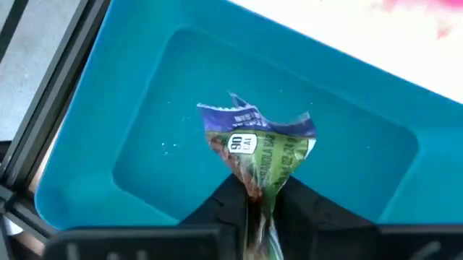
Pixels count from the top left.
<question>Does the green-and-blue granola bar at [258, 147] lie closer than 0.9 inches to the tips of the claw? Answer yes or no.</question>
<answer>no</answer>
